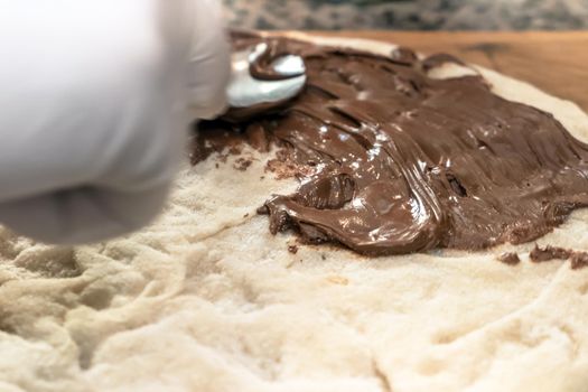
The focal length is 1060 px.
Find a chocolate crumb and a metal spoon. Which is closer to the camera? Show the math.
Chocolate crumb: at (549, 253), depth: about 51.1 cm
Metal spoon: at (263, 89), depth: about 61.2 cm
Compare the depths: 51.1 < 61.2
Closer: chocolate crumb
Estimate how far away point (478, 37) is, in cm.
72.7
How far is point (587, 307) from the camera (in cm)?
48.9
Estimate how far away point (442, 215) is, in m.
0.521
